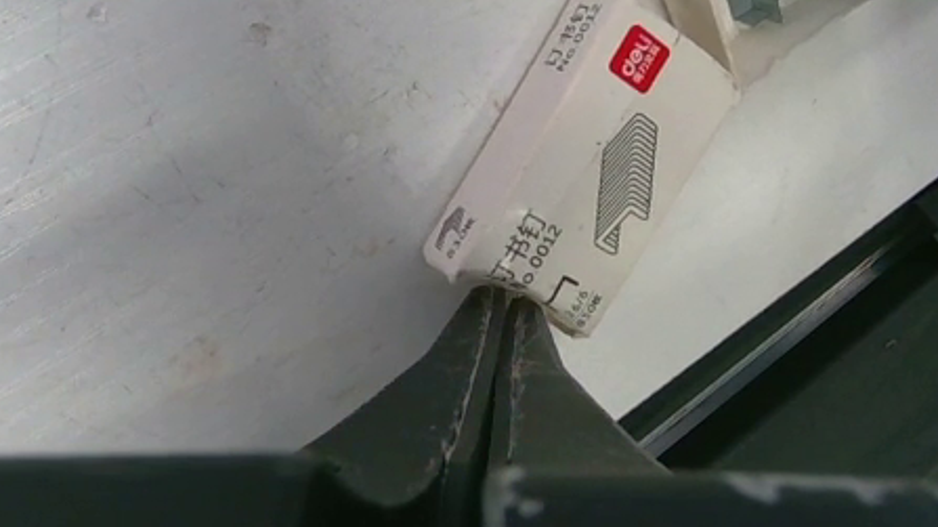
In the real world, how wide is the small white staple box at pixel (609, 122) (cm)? It measures about 3.2cm.
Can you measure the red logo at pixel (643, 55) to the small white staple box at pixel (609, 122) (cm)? It's about 1.2cm.
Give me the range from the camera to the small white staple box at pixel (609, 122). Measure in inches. Approximately 5.1in.
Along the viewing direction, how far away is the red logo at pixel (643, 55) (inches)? Maybe 5.1in.
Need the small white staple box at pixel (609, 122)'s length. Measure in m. My estimate is 0.049m.
